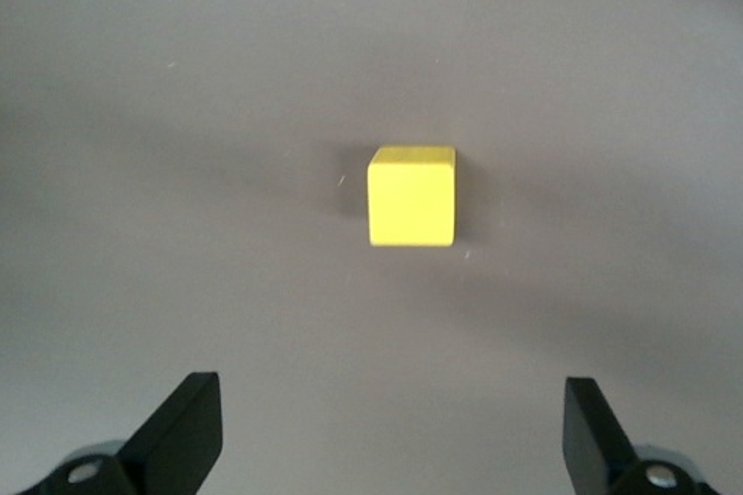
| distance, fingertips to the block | 0.178 meters. |
